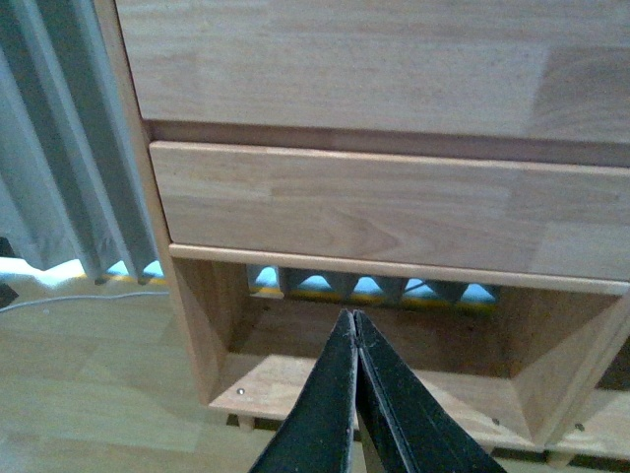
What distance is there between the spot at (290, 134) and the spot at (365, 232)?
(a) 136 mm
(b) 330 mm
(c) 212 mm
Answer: (a) 136 mm
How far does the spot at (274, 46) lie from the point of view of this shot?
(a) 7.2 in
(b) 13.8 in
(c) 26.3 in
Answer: (b) 13.8 in
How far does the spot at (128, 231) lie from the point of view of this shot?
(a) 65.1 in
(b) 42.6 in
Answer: (b) 42.6 in
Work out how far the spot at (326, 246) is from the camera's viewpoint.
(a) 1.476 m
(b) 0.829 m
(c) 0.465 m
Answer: (c) 0.465 m
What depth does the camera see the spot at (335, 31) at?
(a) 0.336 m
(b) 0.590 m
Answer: (a) 0.336 m
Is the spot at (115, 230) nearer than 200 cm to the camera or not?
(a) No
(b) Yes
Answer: (b) Yes
